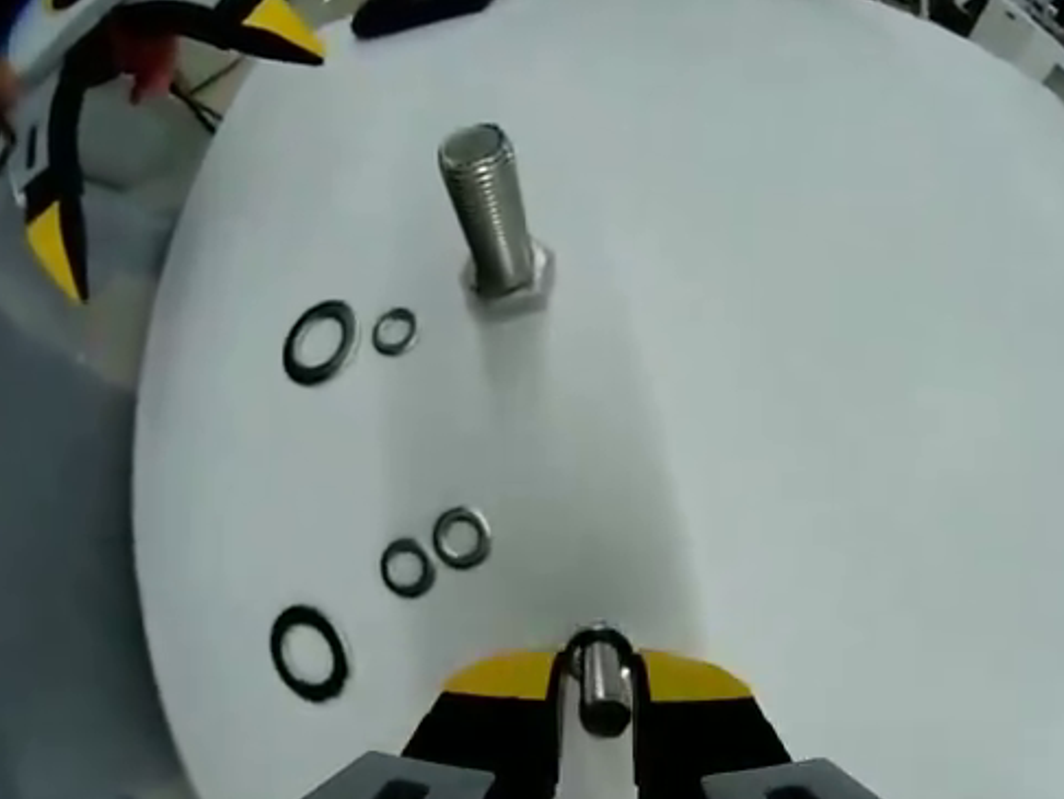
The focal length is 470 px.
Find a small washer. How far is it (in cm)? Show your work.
Location: (463, 517)
Opposite edges: (461, 506), (461, 568)
Size in pixels = 568 - 506 = 62 px
True size: about 1.9 cm
Depth = focal length * true size / size in pixels = 470 * 1.9 / 62 = 14.4 cm
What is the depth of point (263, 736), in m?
0.123
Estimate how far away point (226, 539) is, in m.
0.141
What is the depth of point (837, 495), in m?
0.138
